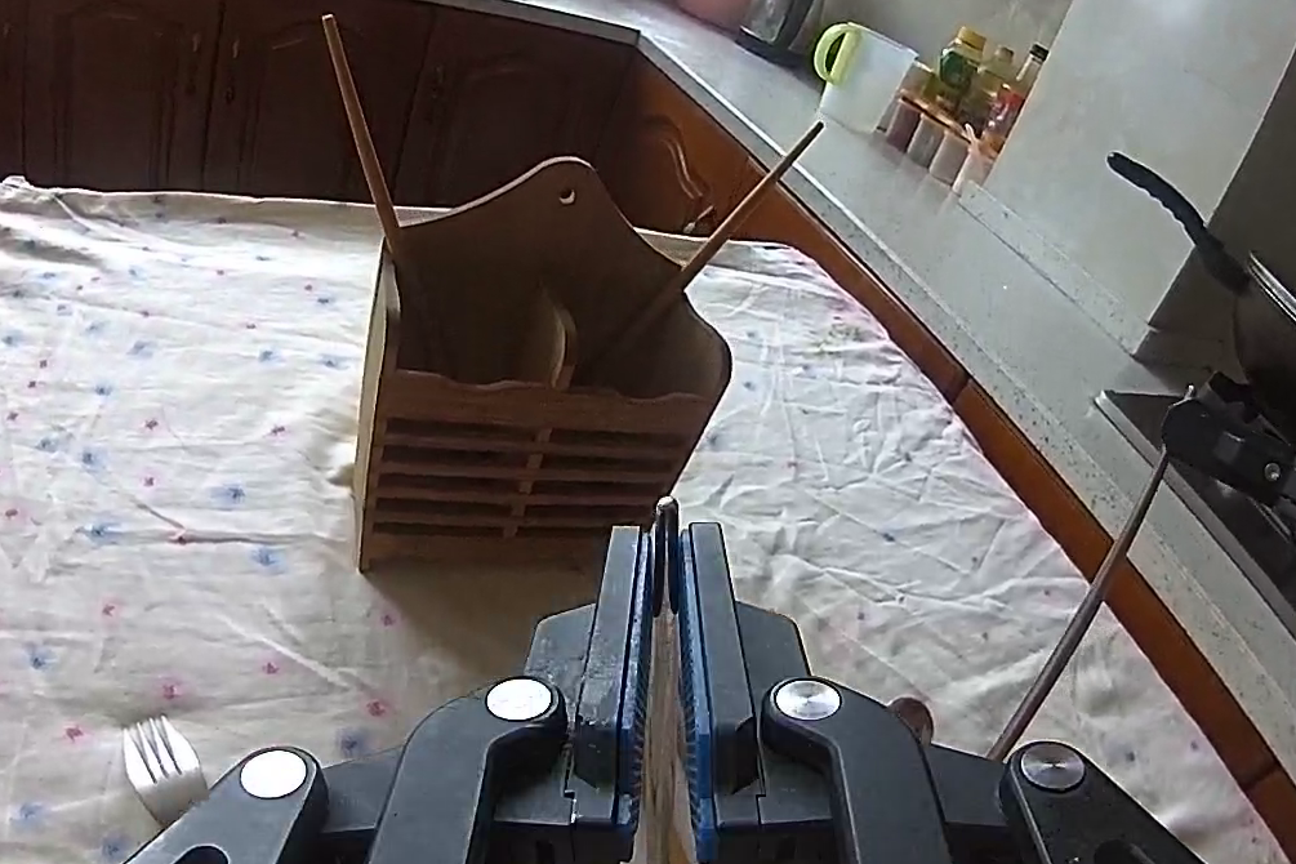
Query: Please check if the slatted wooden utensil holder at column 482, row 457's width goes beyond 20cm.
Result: no
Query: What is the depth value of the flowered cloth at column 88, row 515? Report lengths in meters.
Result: 0.295m.
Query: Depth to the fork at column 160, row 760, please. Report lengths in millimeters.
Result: Its depth is about 221mm.
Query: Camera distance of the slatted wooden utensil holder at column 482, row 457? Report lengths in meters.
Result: The camera is 0.323m from the slatted wooden utensil holder at column 482, row 457.
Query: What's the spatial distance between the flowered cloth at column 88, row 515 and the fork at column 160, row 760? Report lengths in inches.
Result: The distance is about 5.2in.
